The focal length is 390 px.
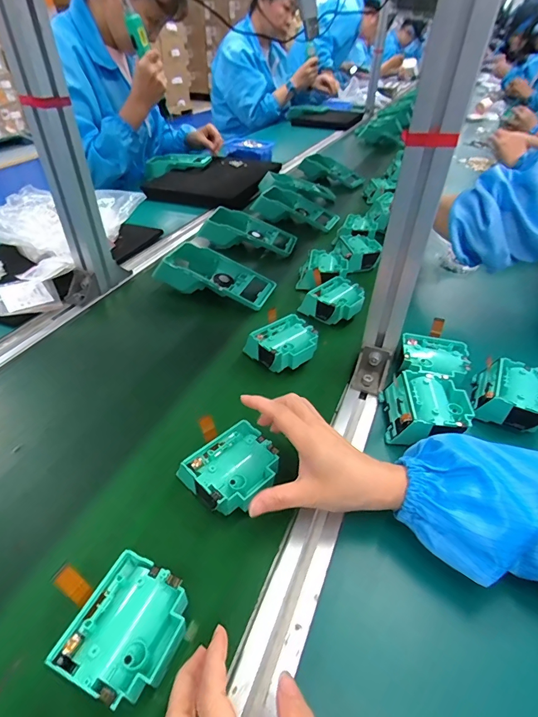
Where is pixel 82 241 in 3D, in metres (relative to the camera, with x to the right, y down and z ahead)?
(-0.272, -0.171, 0.567)

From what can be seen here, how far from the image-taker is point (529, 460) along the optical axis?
1.028 feet

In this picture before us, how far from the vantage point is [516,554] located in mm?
266

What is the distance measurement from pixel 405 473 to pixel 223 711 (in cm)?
19.8

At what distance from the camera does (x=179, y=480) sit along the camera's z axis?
0.366 metres

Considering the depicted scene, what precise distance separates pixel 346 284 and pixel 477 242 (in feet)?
0.584

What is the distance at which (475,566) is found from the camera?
278mm

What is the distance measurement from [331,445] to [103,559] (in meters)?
0.204

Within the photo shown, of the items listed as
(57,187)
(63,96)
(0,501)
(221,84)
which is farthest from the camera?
(221,84)

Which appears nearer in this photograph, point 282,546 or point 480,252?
point 282,546

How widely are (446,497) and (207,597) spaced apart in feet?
0.643

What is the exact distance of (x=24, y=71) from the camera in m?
0.440

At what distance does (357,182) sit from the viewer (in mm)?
1111

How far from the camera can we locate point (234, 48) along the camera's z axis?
171.8 centimetres

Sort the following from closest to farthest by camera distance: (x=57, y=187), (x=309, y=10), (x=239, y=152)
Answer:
1. (x=309, y=10)
2. (x=57, y=187)
3. (x=239, y=152)

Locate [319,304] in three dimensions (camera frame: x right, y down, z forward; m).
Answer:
(0.072, -0.076, 0.553)

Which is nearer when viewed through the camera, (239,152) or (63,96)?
(63,96)

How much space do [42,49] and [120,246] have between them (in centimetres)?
33.5

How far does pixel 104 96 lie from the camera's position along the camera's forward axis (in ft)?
3.217

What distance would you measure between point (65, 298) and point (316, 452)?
478mm

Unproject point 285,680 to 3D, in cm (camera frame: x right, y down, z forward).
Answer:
(1.0, 18.6, 22.5)

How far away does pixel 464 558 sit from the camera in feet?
0.927

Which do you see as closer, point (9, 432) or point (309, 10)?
point (309, 10)
